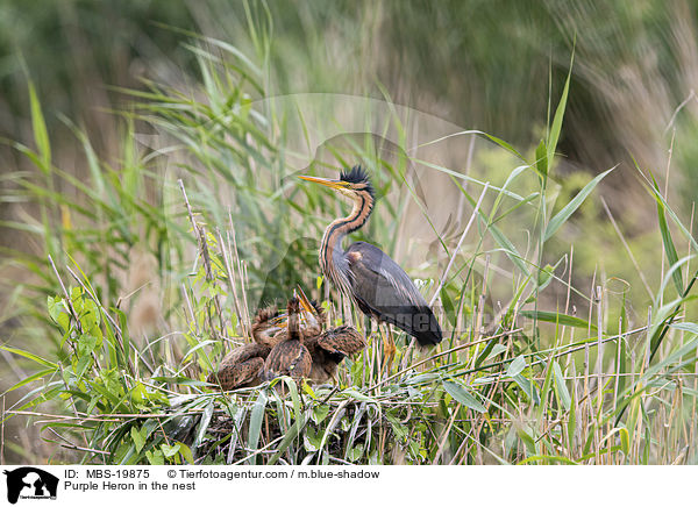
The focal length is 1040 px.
Prompt: Tell me the distance from the viewpoint to the green leaf at column 560, row 114. No need to be exact.
Response: The camera is 3.0 m from the green leaf at column 560, row 114.

Prompt: What length does the green leaf at column 560, row 114 have? No need to be exact.
Response: around 0.3 m

Prompt: Would a 0.01 m slot accommodate the green leaf at column 560, row 114 widthwise? Return a boolean.
Response: false

Prompt: What's the straight distance from the green leaf at column 560, row 114 over to the adult heron at column 372, row 268? No need to be exact.
Response: ~0.7 m

